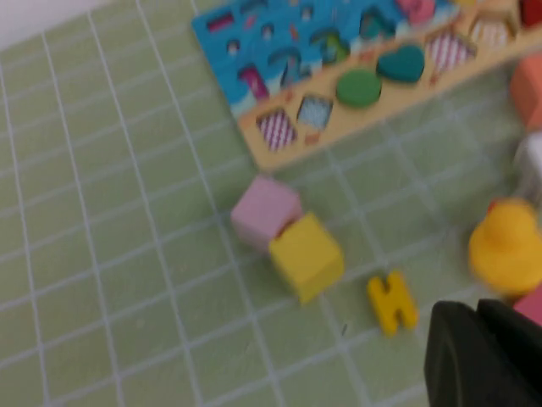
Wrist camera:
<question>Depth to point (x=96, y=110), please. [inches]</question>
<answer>Maybe 19.4 inches.</answer>
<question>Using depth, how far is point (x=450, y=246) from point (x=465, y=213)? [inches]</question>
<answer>That's roughly 1.2 inches.</answer>
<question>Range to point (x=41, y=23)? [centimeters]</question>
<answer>About 56.6 centimeters.</answer>
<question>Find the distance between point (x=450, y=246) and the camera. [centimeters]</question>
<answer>Close to 36.6 centimeters.</answer>
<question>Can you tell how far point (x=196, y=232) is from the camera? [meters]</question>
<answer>Roughly 0.405 meters.</answer>
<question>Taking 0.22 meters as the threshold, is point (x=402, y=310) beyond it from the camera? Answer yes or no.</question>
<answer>Yes.</answer>
